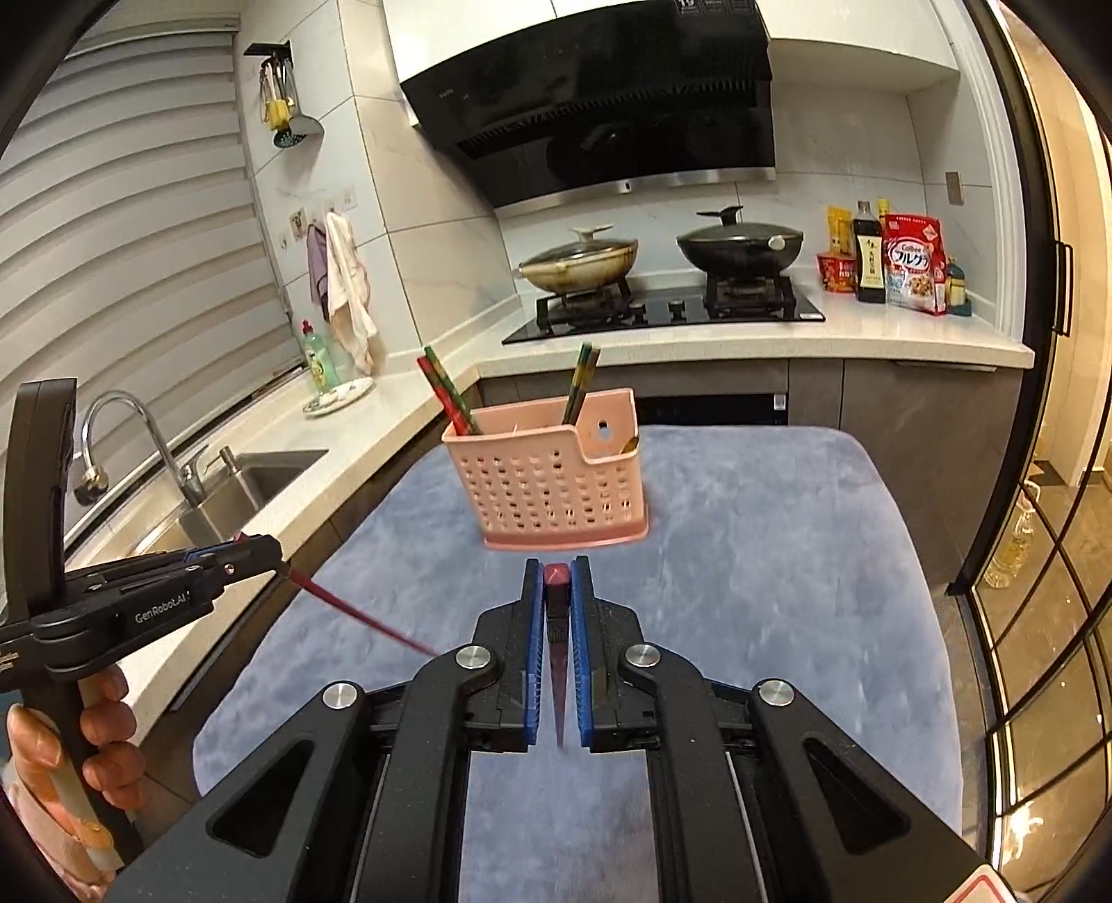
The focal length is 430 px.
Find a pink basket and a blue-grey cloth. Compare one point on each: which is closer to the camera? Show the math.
Pink basket: at (546, 487), depth ≈ 42.1 cm
Blue-grey cloth: at (778, 562), depth ≈ 37.2 cm
Depths: 37.2 < 42.1
Closer: blue-grey cloth
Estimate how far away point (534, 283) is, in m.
1.051
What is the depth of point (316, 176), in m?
0.791
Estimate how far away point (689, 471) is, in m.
0.529
